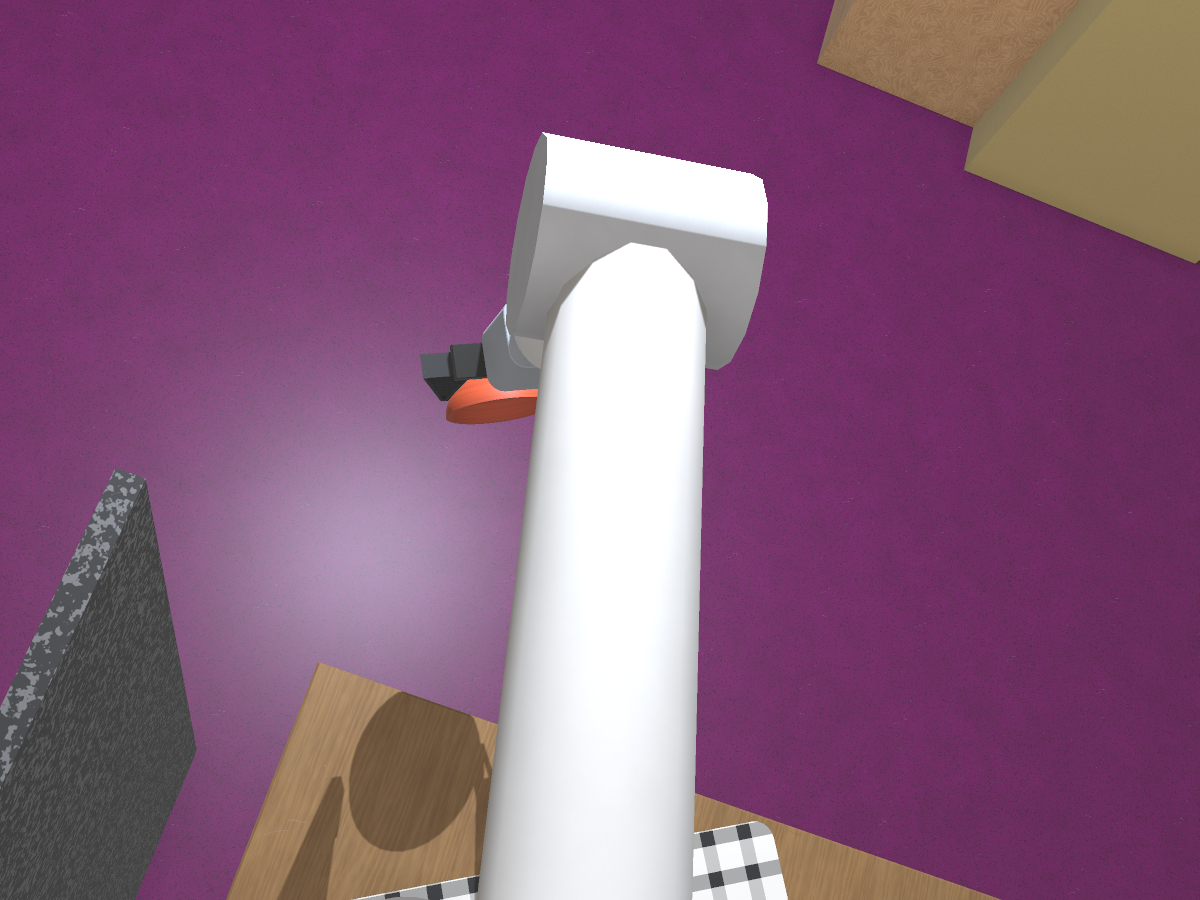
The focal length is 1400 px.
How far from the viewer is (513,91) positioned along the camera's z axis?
2.373m

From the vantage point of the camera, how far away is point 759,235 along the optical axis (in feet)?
2.363

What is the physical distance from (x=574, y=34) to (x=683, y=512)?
1974 mm

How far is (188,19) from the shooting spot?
2.276 metres

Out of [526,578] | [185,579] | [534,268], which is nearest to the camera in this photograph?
[526,578]

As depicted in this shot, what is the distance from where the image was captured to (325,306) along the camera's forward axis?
2153 millimetres

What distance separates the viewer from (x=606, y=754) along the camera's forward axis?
21.07 inches

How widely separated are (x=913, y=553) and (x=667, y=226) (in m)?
1.622

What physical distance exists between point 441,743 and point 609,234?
1.949ft

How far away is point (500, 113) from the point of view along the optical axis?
2352 millimetres

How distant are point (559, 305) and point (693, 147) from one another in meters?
1.783

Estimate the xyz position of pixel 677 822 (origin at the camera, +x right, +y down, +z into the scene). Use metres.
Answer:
(0.030, 0.143, 0.536)

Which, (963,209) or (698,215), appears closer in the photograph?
(698,215)

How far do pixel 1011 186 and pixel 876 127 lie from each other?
10.56 inches

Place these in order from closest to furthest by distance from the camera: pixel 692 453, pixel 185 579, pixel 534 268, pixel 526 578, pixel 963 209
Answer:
pixel 526 578 < pixel 692 453 < pixel 534 268 < pixel 185 579 < pixel 963 209

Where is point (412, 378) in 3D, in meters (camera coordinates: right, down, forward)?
(-0.287, -0.109, 2.144)

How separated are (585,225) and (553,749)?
28.0 cm

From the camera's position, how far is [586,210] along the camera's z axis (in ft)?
2.301

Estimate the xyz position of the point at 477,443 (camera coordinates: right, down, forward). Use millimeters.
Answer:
(-186, -10, 2131)

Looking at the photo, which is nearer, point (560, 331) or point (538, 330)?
point (560, 331)

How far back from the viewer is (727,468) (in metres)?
2.214

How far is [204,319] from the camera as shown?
6.887 ft

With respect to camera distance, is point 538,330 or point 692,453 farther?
point 538,330
